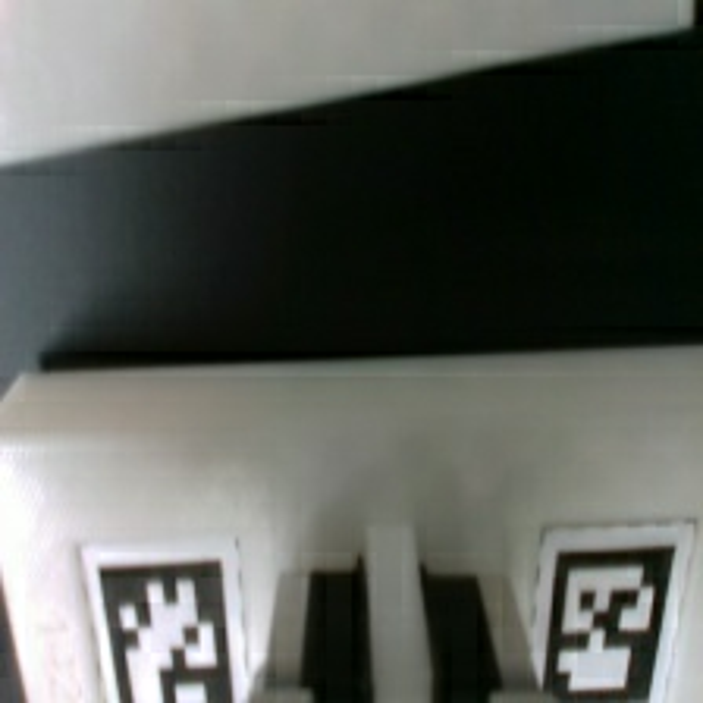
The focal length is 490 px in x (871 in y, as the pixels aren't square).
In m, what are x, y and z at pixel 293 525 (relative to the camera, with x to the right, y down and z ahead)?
(-0.009, 0.015, 0.073)

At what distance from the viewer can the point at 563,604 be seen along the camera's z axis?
0.077 m

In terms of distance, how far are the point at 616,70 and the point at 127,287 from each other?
0.084 meters

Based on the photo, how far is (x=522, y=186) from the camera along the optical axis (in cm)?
8.3

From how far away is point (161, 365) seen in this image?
90mm

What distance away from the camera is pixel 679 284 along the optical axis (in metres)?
0.087

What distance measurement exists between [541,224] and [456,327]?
17 mm

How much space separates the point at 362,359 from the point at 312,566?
0.024 m

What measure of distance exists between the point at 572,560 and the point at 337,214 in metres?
0.048

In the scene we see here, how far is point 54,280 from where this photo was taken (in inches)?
3.37

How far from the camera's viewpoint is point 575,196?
8.4 cm

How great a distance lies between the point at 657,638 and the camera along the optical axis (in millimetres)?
78

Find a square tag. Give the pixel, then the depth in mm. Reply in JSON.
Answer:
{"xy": [158, 622], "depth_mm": 75}

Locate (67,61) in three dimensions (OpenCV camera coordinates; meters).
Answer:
(-0.038, -0.021, 0.065)

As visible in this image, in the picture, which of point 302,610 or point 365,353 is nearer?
point 302,610

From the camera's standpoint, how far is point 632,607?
0.077m
